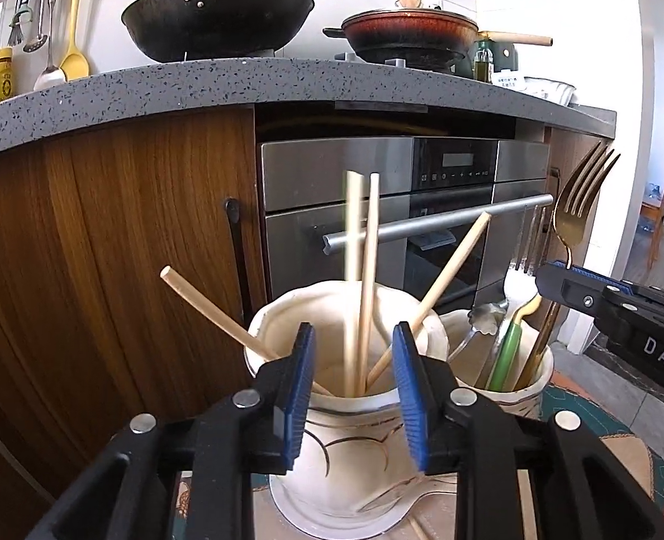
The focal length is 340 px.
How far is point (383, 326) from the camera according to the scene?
16.5 cm

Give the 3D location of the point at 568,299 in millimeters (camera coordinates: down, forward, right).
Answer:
(16, 141, 117)

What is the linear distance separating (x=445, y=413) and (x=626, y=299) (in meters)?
0.096

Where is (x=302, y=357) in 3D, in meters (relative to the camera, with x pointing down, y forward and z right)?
(0.026, 0.100, -0.009)

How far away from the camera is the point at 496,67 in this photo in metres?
0.847

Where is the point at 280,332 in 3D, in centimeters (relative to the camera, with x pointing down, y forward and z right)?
(2.9, 15.5, -2.4)

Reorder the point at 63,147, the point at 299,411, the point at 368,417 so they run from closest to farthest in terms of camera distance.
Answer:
the point at 299,411, the point at 368,417, the point at 63,147

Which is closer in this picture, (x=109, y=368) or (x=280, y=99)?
(x=280, y=99)

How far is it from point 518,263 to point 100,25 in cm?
94.7

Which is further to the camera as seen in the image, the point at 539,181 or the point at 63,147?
the point at 539,181

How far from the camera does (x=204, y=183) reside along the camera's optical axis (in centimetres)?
31.3

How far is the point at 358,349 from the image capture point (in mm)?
157

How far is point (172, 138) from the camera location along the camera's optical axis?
0.279m

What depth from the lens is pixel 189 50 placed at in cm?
43.2

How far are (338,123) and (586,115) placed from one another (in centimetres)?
62.9

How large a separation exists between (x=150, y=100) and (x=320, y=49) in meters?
0.762

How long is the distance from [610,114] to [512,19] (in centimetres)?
50.8

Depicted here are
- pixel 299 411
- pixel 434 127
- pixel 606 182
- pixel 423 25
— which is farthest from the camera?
pixel 606 182

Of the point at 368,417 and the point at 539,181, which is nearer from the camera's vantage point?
the point at 368,417

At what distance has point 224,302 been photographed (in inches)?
14.74

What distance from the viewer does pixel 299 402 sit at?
87mm

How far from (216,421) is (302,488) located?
0.094 m

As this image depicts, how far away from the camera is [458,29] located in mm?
552
